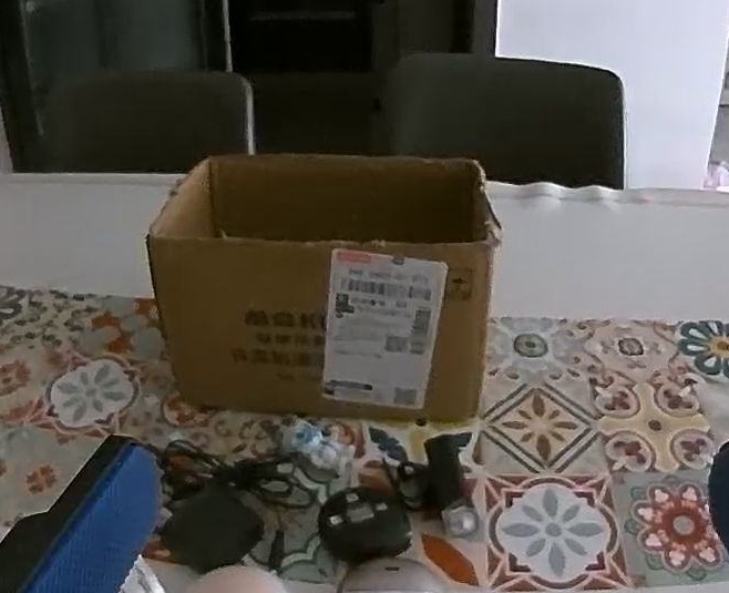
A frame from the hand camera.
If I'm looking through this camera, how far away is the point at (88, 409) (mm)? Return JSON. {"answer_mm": 529}
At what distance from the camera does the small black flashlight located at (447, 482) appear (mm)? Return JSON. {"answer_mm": 429}
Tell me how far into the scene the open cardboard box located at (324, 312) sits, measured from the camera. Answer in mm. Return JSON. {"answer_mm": 460}
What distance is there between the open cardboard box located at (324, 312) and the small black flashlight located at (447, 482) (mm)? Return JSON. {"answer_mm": 139}
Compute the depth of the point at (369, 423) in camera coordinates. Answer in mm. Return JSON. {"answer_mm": 515}
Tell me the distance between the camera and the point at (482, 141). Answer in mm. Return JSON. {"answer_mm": 1010}
